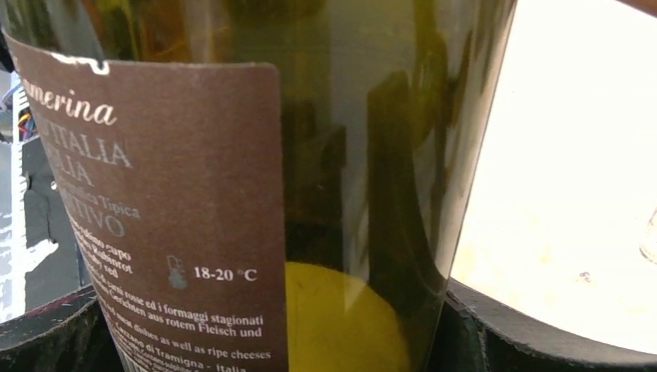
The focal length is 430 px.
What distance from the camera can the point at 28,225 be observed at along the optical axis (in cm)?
38.3

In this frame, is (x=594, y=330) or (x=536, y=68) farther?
(x=536, y=68)

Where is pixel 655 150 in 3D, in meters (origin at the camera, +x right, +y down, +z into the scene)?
(0.228, -0.025, 0.319)

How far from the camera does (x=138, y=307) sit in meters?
0.06

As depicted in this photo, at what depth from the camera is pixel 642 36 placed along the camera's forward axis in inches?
14.36

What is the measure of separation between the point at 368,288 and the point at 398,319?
11 millimetres

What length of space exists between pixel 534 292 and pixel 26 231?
42.8 cm

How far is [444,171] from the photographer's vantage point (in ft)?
0.21

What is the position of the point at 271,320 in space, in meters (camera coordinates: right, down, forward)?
(-0.008, 0.019, 0.061)

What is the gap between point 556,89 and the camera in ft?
1.17

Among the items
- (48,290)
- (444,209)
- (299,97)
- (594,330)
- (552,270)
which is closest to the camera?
(299,97)

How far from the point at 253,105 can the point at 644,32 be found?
42.6 cm

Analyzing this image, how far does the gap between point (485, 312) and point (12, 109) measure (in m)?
0.56

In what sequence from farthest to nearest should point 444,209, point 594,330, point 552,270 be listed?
point 552,270, point 594,330, point 444,209

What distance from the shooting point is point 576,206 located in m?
0.31

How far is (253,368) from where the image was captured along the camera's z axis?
64 millimetres

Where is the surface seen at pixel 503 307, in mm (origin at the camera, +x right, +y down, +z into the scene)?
(38, 27, 97)

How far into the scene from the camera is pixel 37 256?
365mm

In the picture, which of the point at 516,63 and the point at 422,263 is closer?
the point at 422,263

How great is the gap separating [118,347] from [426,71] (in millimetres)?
70

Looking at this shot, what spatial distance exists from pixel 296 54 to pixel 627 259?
31.6 cm

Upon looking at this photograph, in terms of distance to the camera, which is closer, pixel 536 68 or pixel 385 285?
pixel 385 285

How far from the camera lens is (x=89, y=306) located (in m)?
0.09
